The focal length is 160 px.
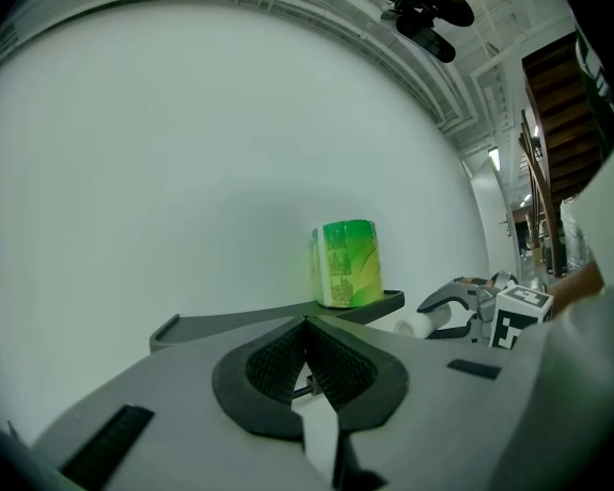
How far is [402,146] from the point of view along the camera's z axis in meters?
0.501

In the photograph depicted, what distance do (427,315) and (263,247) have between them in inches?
11.49

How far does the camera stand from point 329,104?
342mm

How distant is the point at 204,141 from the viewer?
188 mm

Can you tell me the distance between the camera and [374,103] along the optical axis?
49.1 cm

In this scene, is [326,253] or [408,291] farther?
[408,291]

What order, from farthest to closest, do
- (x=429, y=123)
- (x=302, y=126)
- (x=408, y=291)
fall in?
(x=429, y=123) → (x=408, y=291) → (x=302, y=126)

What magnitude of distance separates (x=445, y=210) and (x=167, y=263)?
3.165 ft

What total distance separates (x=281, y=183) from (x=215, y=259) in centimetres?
14.8

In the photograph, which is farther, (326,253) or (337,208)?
(337,208)

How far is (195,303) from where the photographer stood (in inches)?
6.40

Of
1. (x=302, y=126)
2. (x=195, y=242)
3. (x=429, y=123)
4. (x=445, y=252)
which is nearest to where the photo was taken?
(x=195, y=242)

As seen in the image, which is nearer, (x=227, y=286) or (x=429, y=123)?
(x=227, y=286)

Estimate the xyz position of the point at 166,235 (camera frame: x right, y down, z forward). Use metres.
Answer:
(-0.168, -0.011, 0.156)

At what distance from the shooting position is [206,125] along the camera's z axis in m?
0.191

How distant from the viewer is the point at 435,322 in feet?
0.730

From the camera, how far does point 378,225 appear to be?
0.333 meters

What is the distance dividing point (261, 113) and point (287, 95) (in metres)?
0.110

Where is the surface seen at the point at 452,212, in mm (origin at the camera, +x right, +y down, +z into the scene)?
(782, -167, 689)

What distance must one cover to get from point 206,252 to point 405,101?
1446 millimetres

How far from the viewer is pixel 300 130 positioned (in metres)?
0.276

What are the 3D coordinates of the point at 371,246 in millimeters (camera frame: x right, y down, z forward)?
(77, 1, 188)

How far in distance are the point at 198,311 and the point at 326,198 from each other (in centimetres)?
25.6
